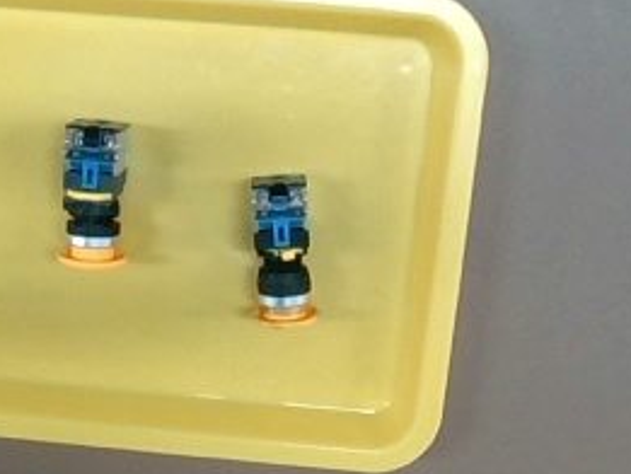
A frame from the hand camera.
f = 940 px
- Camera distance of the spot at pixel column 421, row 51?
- roughly 507 millimeters
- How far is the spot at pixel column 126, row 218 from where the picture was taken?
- roughly 523 millimeters
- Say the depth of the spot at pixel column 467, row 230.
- roughly 527 millimeters
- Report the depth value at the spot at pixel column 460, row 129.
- roughly 491 millimeters
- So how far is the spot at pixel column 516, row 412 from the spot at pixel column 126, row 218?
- roughly 249 millimeters
